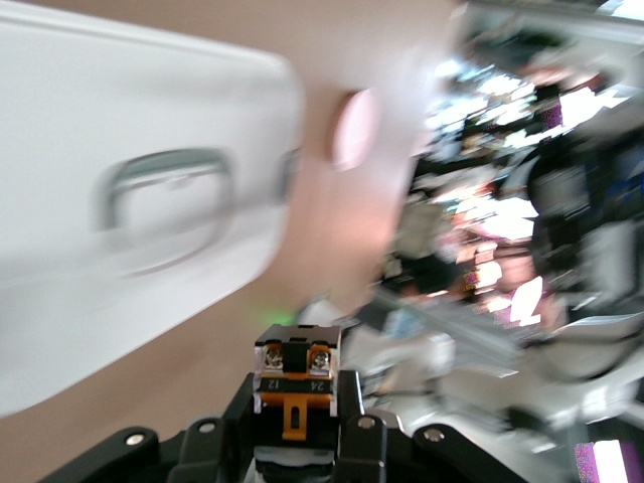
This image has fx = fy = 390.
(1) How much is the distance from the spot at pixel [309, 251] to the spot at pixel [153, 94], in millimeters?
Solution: about 718 millimeters
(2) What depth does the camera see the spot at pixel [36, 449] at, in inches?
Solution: about 18.2 inches
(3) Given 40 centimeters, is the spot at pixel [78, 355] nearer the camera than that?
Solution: yep
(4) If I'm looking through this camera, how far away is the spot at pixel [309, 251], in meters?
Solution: about 0.958 meters
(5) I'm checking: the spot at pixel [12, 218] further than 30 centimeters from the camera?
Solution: nope
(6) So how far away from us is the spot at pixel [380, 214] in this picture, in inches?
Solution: about 55.3 inches
